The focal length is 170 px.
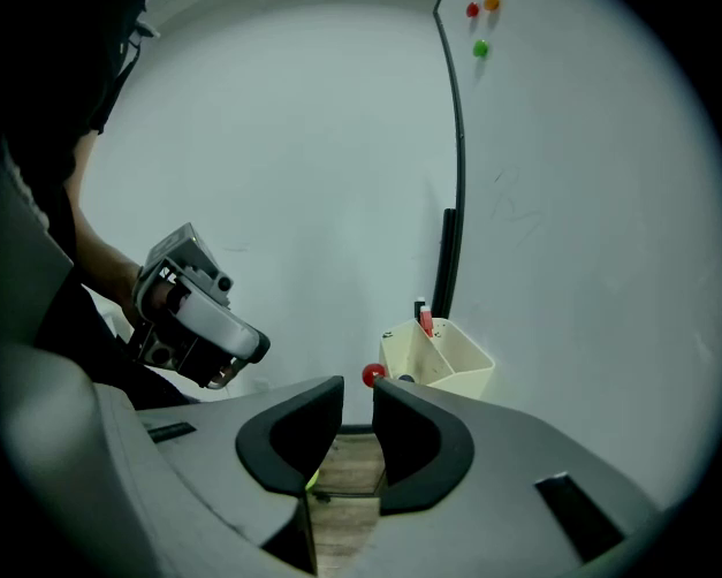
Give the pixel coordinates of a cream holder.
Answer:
(458, 367)

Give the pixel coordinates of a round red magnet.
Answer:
(372, 374)

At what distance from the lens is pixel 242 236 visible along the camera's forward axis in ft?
1.87

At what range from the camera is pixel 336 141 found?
51.1cm

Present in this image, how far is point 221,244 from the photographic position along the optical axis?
0.57 metres

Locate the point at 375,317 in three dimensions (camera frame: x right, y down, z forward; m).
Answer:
(0.057, 0.108, 0.654)

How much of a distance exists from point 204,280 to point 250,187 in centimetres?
57.9

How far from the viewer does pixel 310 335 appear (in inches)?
26.09

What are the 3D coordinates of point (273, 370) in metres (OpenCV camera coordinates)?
(-0.394, 0.366, 0.694)

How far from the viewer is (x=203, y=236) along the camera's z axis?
1.840 ft

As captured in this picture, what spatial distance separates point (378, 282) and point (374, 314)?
12.5cm

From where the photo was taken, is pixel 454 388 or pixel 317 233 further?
pixel 317 233

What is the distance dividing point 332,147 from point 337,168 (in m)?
0.09

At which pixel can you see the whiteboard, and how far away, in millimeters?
(281,169), 526 millimeters

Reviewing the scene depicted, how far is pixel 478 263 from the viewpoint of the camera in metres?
0.18

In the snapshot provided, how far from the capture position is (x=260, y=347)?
0.11 metres

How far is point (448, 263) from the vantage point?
9.35 inches

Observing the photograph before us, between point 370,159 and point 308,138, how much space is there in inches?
9.66

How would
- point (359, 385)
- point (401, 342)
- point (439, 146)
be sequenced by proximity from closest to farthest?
1. point (401, 342)
2. point (439, 146)
3. point (359, 385)

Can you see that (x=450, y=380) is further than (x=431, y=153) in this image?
No
